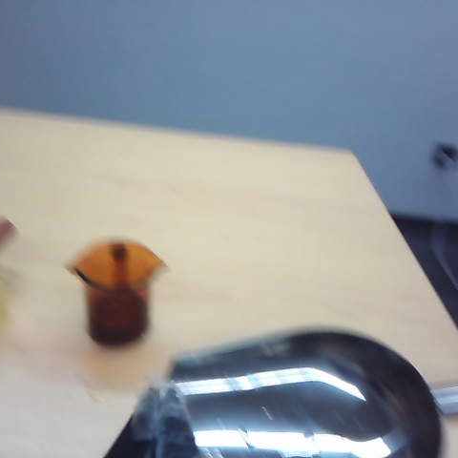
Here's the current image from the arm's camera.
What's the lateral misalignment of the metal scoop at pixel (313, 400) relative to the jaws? right 0.080 m
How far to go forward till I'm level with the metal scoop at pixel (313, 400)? 0.128 m
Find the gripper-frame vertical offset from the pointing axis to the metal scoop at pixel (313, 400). down 0.169 m
